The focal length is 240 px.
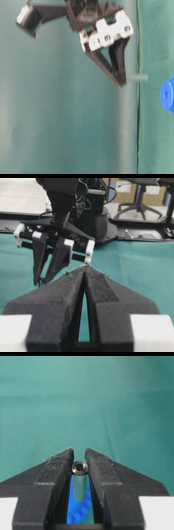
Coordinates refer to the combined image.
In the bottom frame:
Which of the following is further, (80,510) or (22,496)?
(80,510)

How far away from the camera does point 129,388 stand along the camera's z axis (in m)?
0.401

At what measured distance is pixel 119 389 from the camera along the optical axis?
15.59 inches

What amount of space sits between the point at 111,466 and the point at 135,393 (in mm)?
308

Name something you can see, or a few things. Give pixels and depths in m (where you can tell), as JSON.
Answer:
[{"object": "shaft", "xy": [80, 479]}, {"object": "gear", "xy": [79, 513], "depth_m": 0.230}]

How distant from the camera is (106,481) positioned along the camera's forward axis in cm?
9.0

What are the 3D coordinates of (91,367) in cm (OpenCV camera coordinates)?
(0.8, -13.5, 42.4)

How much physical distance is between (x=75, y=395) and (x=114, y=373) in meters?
0.092

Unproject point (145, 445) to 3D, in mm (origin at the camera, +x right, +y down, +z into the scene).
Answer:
(82, 4, 331)

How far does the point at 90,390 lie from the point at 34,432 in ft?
0.410

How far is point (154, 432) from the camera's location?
13.67 inches

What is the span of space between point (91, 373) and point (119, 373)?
0.049m

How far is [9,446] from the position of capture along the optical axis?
30.4 cm

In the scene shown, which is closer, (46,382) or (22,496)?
(22,496)

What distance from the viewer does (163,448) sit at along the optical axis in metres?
0.331

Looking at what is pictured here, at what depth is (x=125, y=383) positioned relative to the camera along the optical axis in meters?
0.408

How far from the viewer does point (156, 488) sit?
0.273 feet

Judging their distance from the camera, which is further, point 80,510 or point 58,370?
point 58,370
